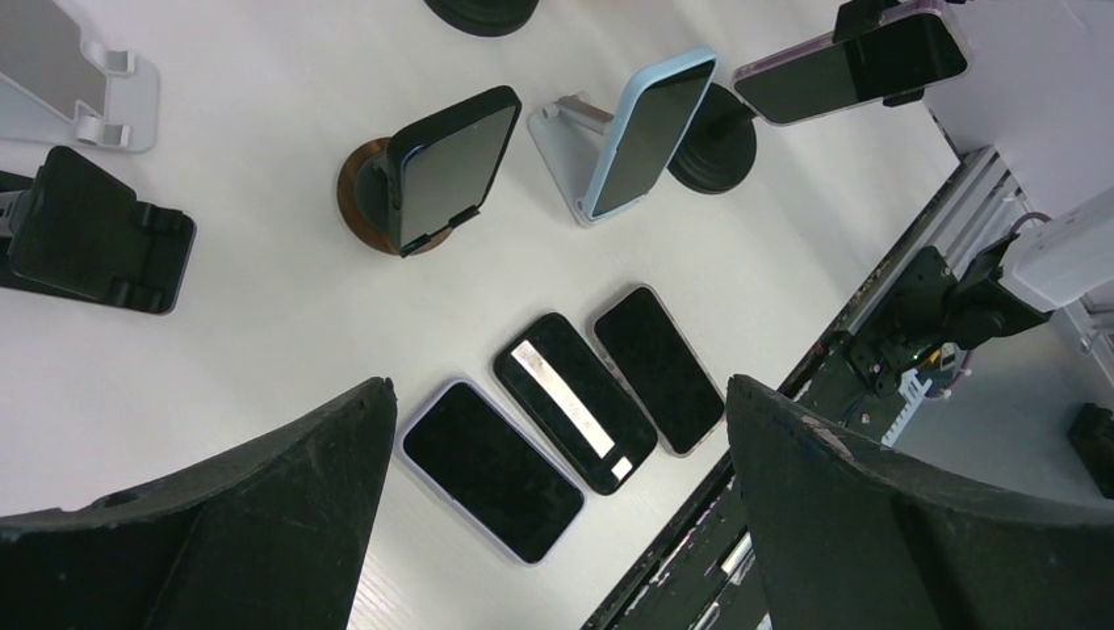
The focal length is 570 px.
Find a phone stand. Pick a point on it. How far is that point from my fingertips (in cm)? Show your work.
Where the fingertips would meet: pixel (558, 387), depth ~ 14.9 cm
Phone stand: pixel (95, 246), depth ~ 31.3 cm
Ahead = object depth - fingertip depth = 31.3 - 14.9 = 16.4 cm
Right of the fingertips ~ -26.1 cm
Down from the fingertips ~ -5.8 cm
Distance = sqrt(ahead**2 + right**2 + down**2) = sqrt(16.4**2 + (-26.1)**2 + (-5.8)**2) = 31.4 cm
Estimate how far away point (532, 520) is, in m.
0.441
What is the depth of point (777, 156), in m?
0.595
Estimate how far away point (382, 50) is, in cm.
44.9
